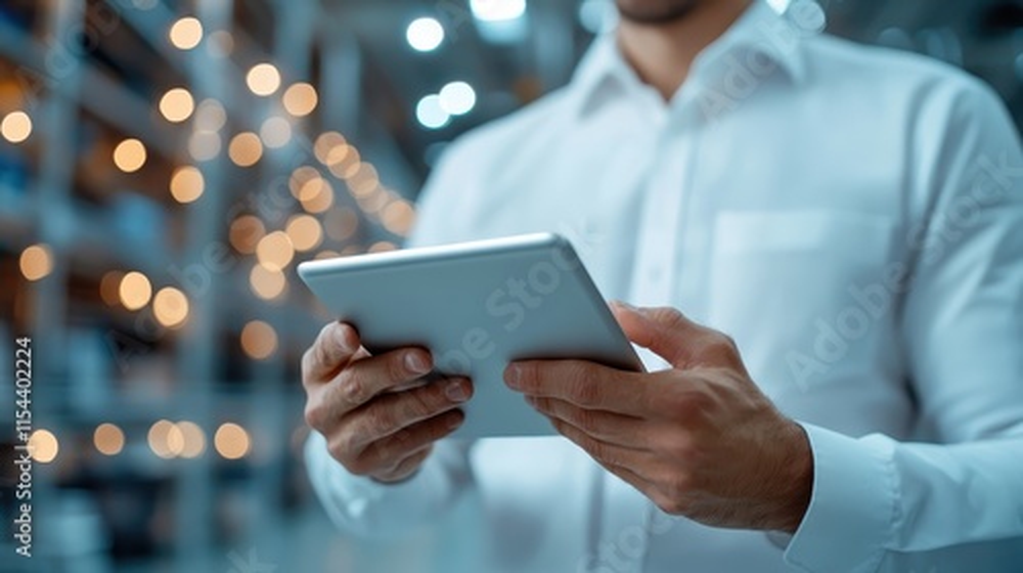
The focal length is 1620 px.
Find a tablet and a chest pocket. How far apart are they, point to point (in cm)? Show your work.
Tablet: at (479, 316), depth: about 95.4 cm
Chest pocket: at (803, 293), depth: about 121.8 cm
Difference in the image plane: about 23.9 cm
Depth difference = 121.8 - 95.4 = 26.4 cm
Straight-line distance = sqrt(difference in the image plane^2 + depth difference^2) = sqrt(23.9^2 + 26.4^2) = 35.6 cm
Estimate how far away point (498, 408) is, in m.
1.05
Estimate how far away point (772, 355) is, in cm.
121.5
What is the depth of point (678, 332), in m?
0.97
